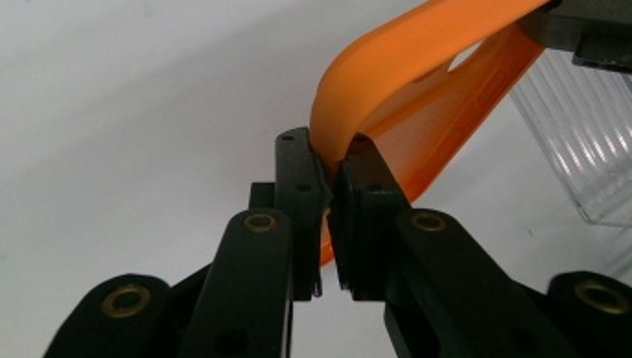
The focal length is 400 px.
**I need the actual distance from the surface at (13, 242) to the surface at (306, 39), not the on-screen one. Roughly is fine.**
8 inches

**what depth is the surface at (96, 183) at
Roughly is fine.**
8 inches

**distance from the surface at (260, 224) to the surface at (590, 10)? Roughly is fine.**
3 inches

**Give me the range from the camera to the surface at (13, 242). Roughly is fine.**
8 inches

**Give an estimate of the distance between the surface at (564, 163) and the surface at (174, 19). Roughly is fine.**
11 inches

